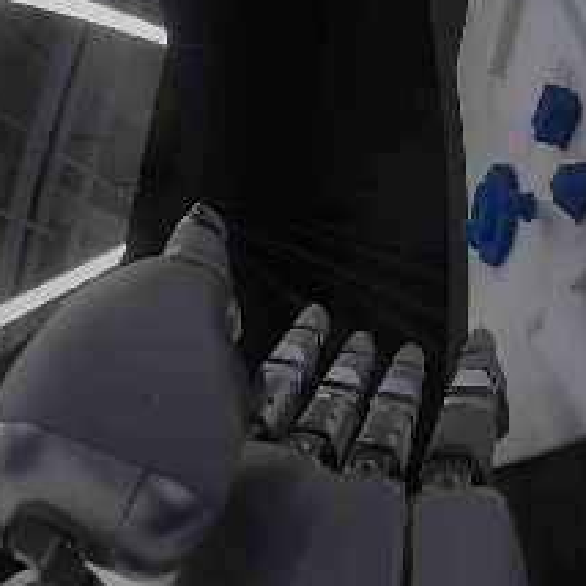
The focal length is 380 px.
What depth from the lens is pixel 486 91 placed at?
0.916 feet

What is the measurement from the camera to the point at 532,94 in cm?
19.5

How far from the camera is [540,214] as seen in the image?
0.599 ft

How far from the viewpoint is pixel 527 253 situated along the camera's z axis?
0.202 metres

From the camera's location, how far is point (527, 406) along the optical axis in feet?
0.595
